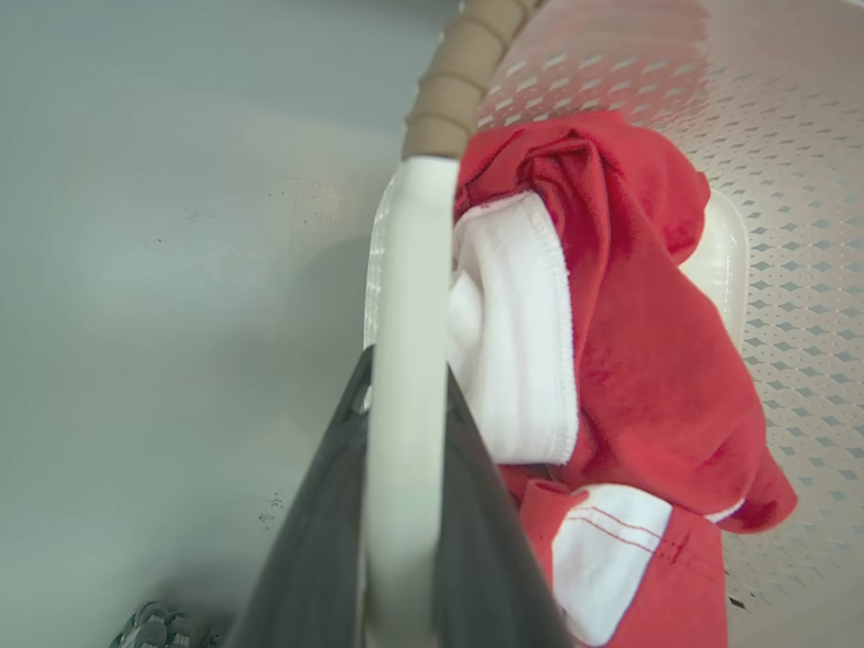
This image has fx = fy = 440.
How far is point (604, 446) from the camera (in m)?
0.154
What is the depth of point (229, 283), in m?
0.263
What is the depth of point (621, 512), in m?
0.146
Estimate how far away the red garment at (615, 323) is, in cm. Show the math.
Physical size ≈ 13.4 cm
Endpoints: (558, 119), (666, 500)
Apparent size = √((666 - 558)² + (500 - 119)²) = 396 px
Depth = focal length · physical size / apparent size = 440 · 13.4 / 396 = 14.9 cm
